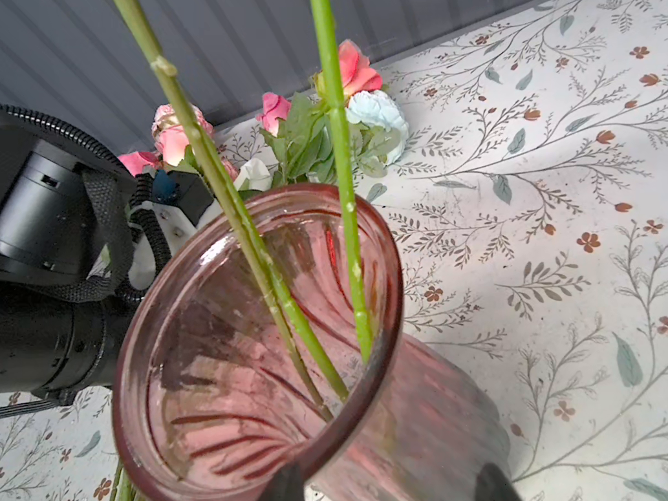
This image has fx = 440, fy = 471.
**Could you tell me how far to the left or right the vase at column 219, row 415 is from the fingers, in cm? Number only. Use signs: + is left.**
+5.7

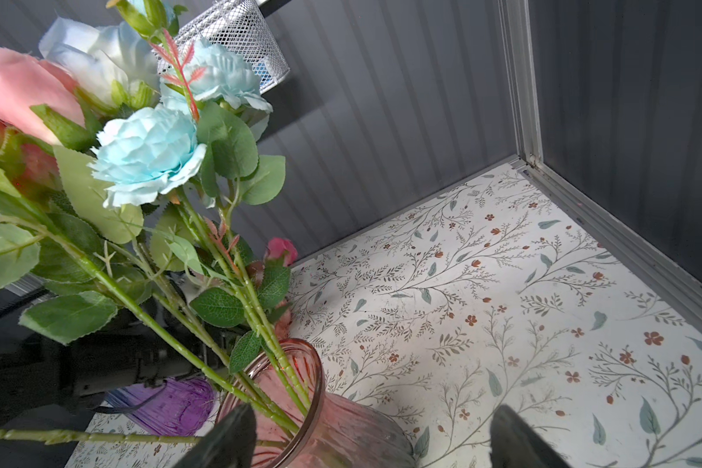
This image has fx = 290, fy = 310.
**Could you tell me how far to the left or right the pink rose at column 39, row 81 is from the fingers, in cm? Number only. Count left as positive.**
+21.3

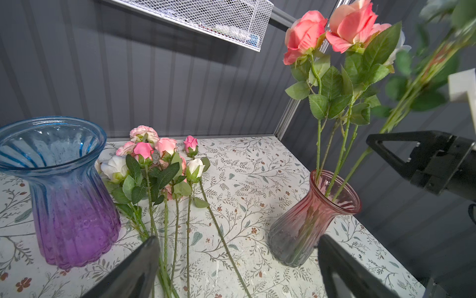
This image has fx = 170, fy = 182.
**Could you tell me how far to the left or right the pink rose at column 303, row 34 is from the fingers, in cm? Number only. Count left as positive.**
-11.6

